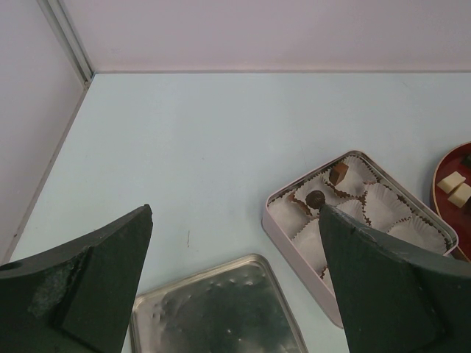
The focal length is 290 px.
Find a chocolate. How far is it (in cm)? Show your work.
Location: (316, 198)
Edge pixels: (309, 206), (322, 193)
Apparent span = √((322 - 309)² + (206 - 193)²) = 18 px
Real span ≈ 2.7 cm
Depth = focal length · real span / apparent span = 290 · 2.7 / 18 = 43.5 cm
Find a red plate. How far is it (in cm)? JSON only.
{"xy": [455, 216], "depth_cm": 41.9}
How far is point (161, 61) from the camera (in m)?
0.623
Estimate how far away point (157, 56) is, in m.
0.613
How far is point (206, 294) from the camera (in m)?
0.359
